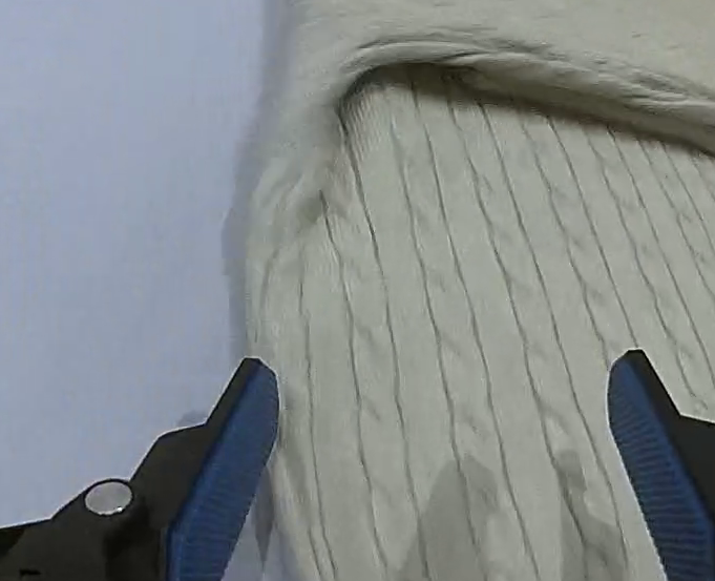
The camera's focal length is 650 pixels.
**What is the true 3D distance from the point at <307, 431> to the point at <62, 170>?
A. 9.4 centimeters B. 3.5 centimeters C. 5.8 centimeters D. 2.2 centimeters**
A.

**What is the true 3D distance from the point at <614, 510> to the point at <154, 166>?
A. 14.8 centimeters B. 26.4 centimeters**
A.

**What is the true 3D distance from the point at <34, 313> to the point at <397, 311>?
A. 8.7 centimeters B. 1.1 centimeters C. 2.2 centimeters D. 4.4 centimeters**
A.

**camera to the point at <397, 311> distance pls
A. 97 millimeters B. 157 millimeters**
B.

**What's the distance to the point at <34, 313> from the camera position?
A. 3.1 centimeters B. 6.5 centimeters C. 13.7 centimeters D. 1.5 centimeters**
C.

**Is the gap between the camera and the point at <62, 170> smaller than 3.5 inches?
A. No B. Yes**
A.

